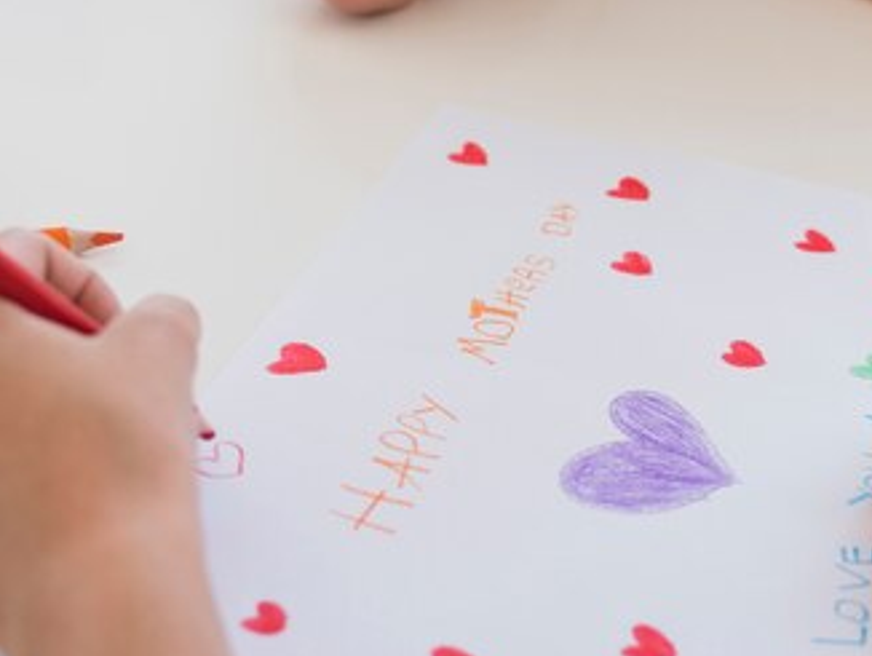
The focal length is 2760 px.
Of the spot at (247, 451) and the spot at (501, 92), the one in front from the camera's view is the spot at (247, 451).
The direct distance between the purple drawn heart seen at (648, 459) and the spot at (530, 325) works out to 8 centimetres.
From the look of it, the purple drawn heart seen at (648, 459) is 89 centimetres from the camera.
The spot at (530, 325) has a depth from the camera of 95 centimetres.
The camera's distance to the spot at (151, 226) comes out to 97 centimetres.
